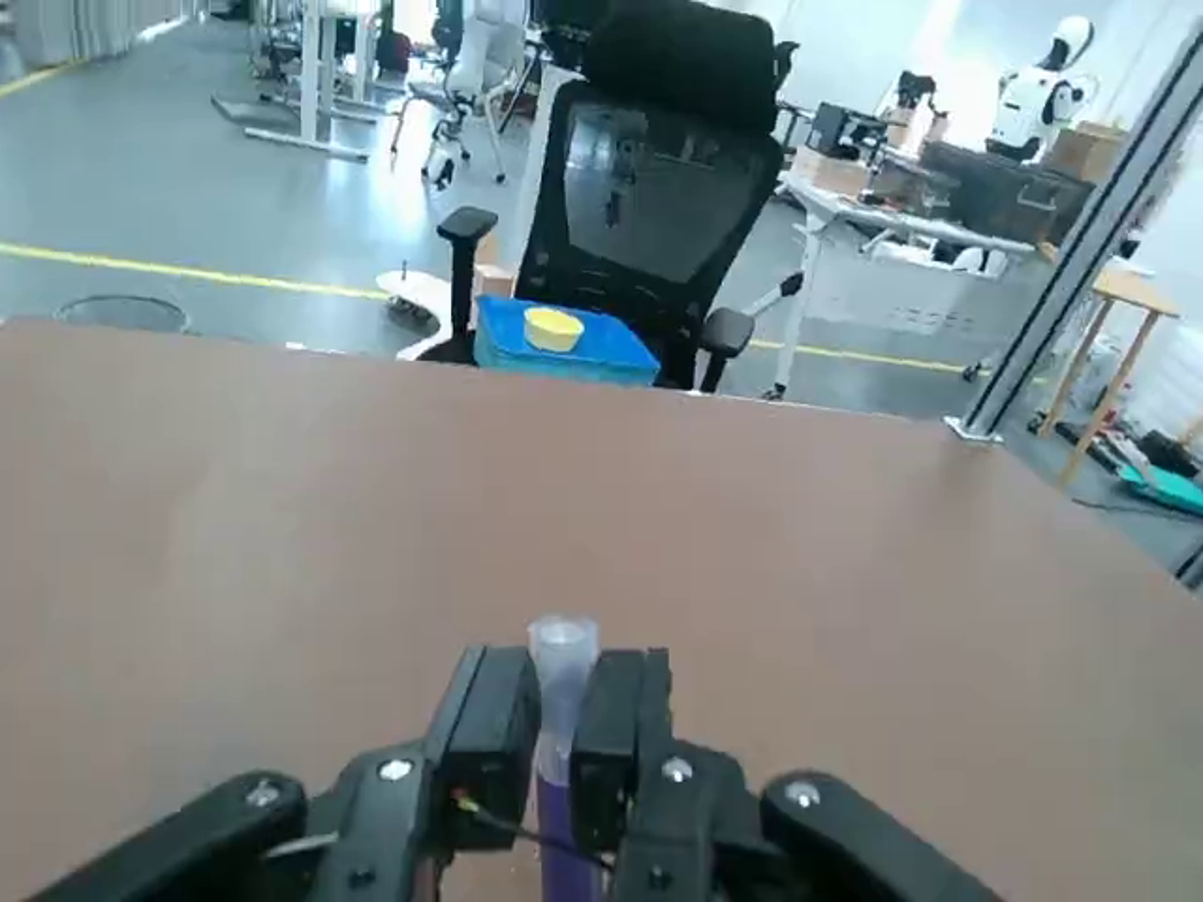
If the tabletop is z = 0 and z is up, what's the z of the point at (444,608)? 0.0 cm
